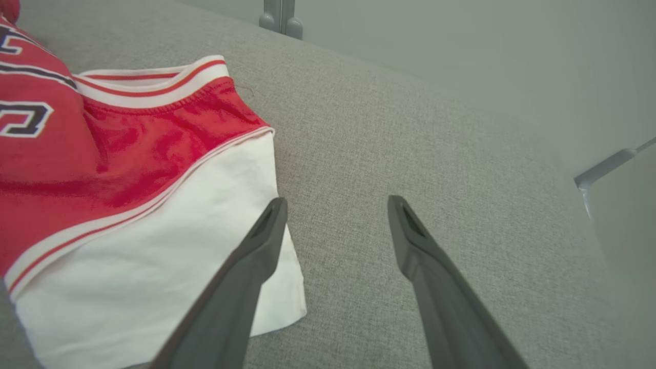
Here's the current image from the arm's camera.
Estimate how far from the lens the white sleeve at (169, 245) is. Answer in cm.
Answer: 13.5 centimetres
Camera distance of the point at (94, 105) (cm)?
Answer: 17.1 centimetres
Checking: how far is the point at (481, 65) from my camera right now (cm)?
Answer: 58.0 centimetres
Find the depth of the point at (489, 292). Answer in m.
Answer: 0.189 metres
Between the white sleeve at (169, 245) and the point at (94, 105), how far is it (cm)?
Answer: 12.4 centimetres
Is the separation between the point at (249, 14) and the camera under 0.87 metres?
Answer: Yes
